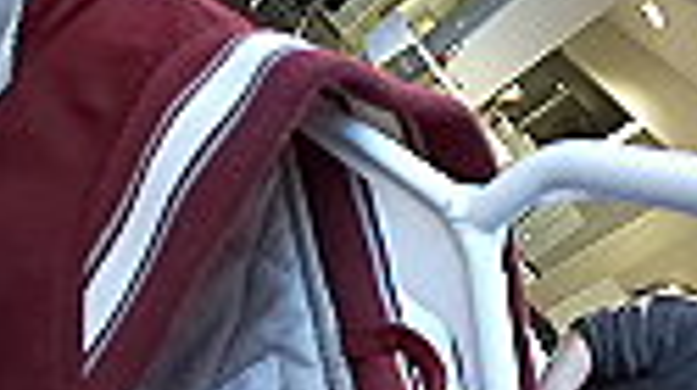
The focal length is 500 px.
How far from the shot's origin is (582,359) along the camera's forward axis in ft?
3.120

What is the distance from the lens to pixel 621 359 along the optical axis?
925 mm

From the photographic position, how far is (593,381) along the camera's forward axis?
94.6 centimetres

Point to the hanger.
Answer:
[627,175]

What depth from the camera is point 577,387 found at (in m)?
0.933

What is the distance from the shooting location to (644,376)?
2.967ft
